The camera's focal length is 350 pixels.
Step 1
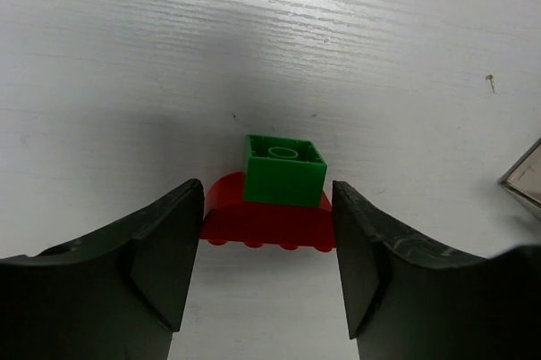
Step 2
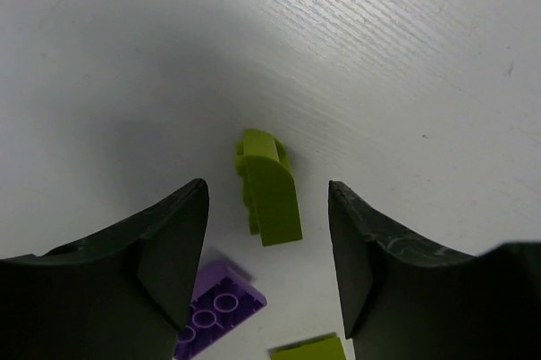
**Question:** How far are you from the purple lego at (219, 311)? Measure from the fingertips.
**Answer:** Approx. 8.7 cm.

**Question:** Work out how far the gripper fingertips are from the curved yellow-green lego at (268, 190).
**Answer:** Approx. 0.3 cm.

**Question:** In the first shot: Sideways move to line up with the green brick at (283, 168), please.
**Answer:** Right: 0.7 cm.

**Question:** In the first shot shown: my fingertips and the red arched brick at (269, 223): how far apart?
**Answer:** Approx. 1.6 cm.

